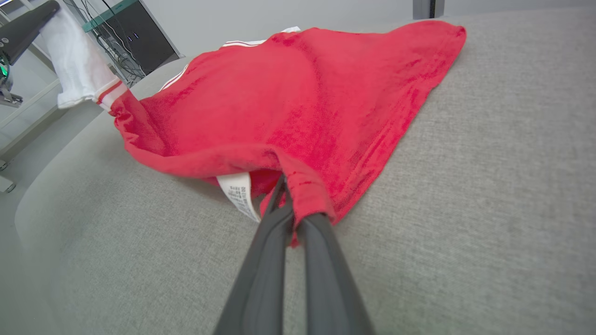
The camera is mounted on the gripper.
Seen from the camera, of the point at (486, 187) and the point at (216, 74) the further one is the point at (216, 74).
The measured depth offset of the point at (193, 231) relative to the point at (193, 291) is 0.028 meters.
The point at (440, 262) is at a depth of 0.110 meters.
